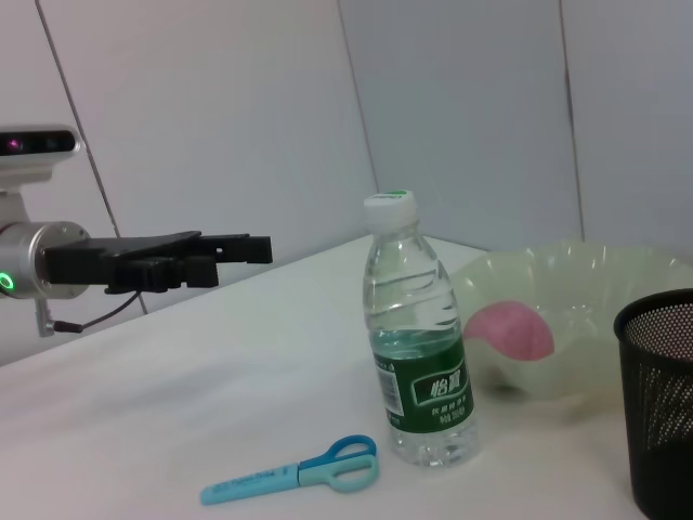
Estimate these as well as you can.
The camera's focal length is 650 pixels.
Prompt: Give me the depth of the spot at 233,417.
Response: 54.4cm

Prompt: Depth of the spot at 437,483 from the viewer?
Response: 41.0cm

Prompt: Please report the distance between the lens and the spot at 299,190.
Response: 93.3cm

Prompt: Estimate the distance between the camera and the spot at 627,233.
Response: 59.8cm

Prompt: Which is nearer in depth, the spot at 196,429 or the spot at 157,352?
Response: the spot at 196,429

Prompt: What's the depth of the spot at 77,267 in this frame?
Response: 45.9cm

Prompt: How long would a straight line from the spot at 627,233 to the spot at 196,429 be?
Response: 41.4cm

